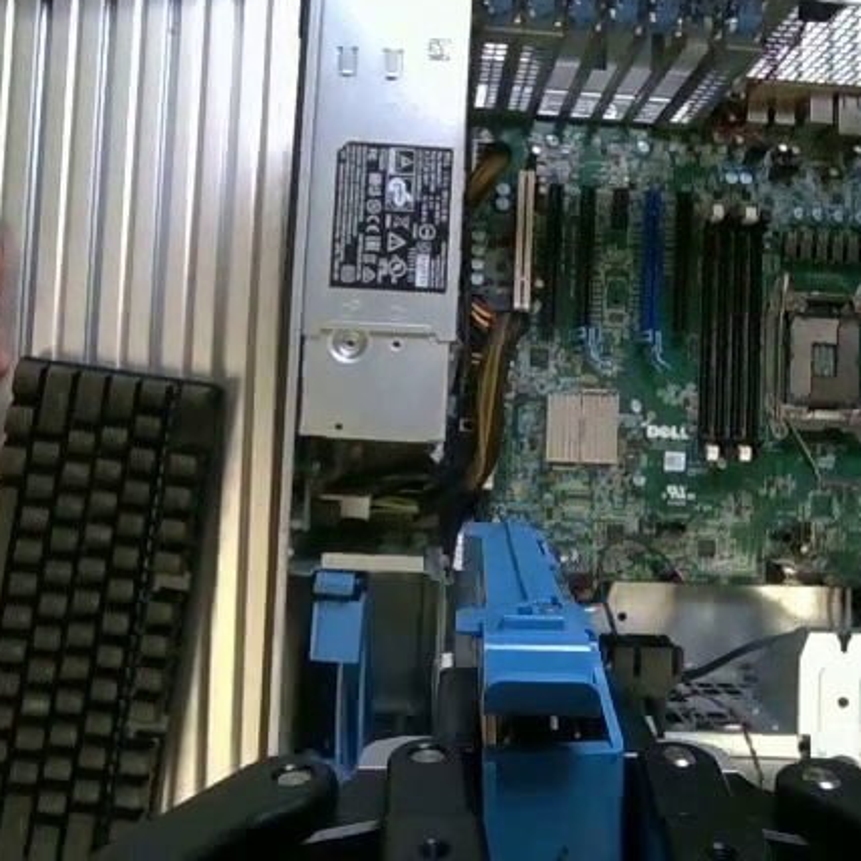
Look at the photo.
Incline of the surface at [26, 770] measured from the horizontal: 6°
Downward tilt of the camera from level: 89°
